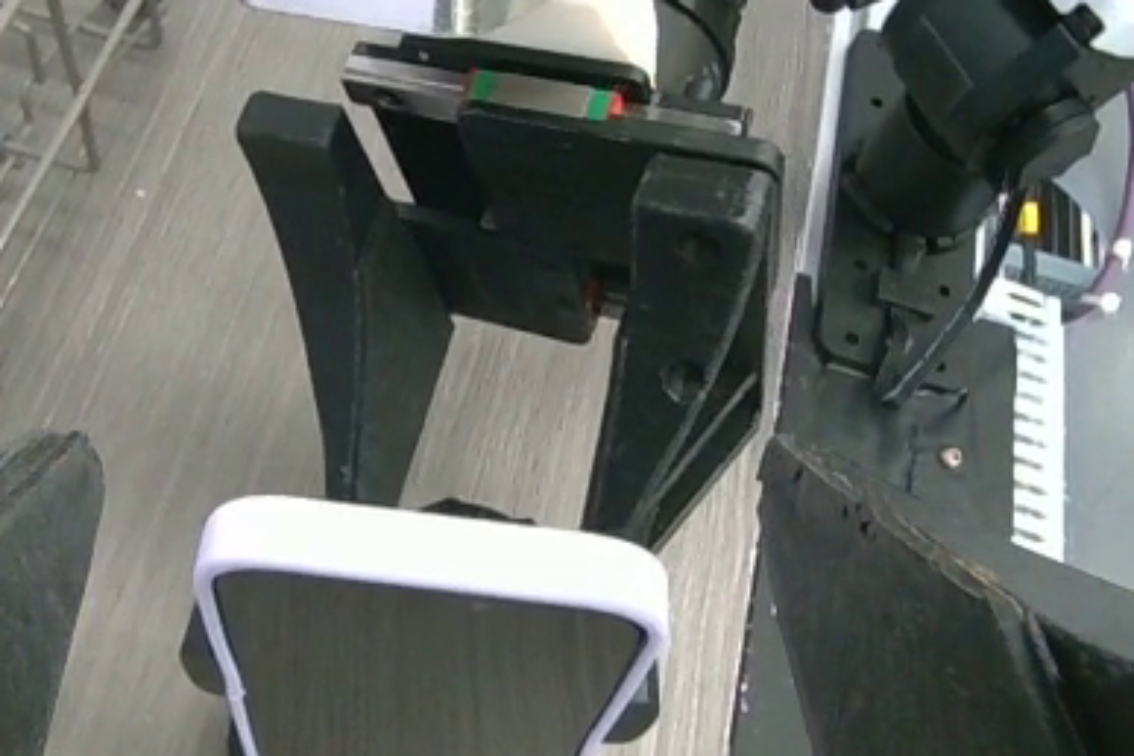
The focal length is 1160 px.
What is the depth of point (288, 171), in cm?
22.6
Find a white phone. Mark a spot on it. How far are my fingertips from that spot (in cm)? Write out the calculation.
Where the fingertips would meet: at (425, 455), depth ≈ 14.9 cm
White phone: at (438, 666), depth ≈ 19.2 cm
Forward = object depth - fingertip depth = 19.2 - 14.9 = 4.3 cm
Right of the fingertips ≈ 0.1 cm
Down from the fingertips ≈ 4.0 cm
Straight-line distance = √(forward² + right² + down²) = √(4.3² + 0.1² + 4.0²) = 5.9 cm
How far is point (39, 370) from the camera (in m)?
0.45
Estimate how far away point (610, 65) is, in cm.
20.5
